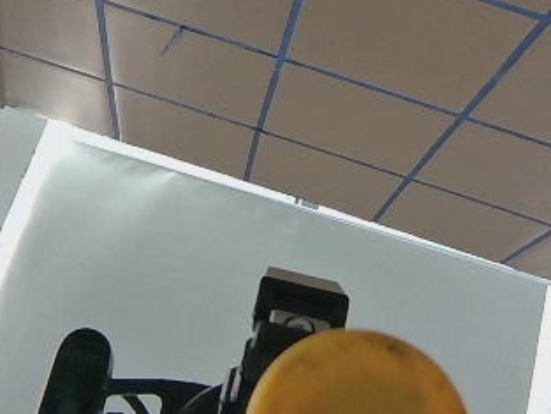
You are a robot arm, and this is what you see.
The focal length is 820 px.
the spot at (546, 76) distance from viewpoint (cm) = 88.9
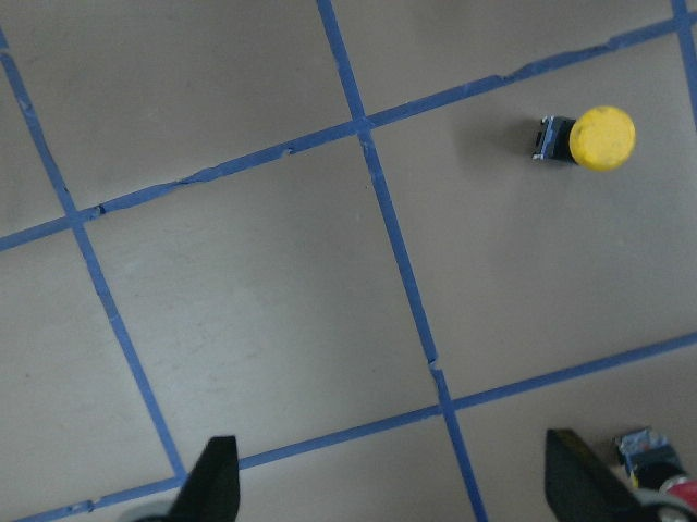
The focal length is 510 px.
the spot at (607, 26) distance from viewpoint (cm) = 36.0
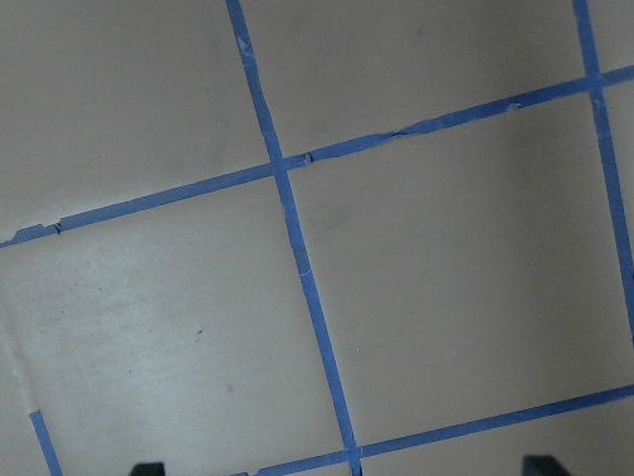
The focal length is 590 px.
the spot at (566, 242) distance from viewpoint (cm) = 45.2
